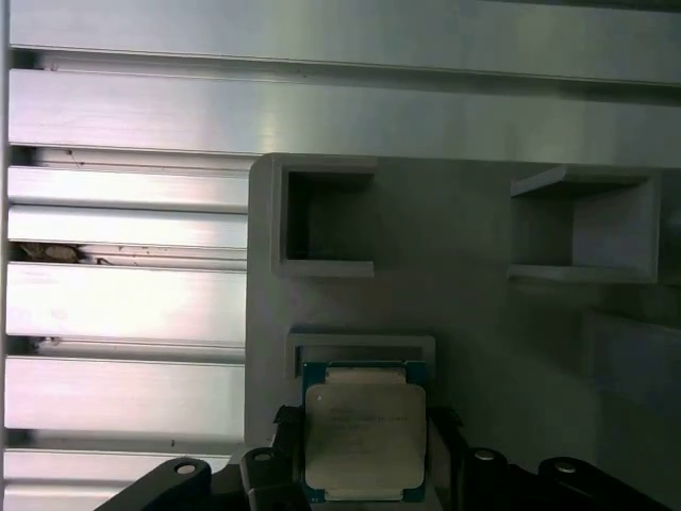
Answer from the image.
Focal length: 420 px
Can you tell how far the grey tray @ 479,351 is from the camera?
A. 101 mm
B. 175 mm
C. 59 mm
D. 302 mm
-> B
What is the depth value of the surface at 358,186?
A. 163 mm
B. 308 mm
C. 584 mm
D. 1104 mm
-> A
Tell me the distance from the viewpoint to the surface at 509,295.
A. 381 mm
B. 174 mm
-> B
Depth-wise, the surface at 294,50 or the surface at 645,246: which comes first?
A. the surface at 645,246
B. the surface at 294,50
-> A
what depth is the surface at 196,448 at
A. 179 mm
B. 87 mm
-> A
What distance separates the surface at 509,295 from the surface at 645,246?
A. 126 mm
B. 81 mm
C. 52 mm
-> C
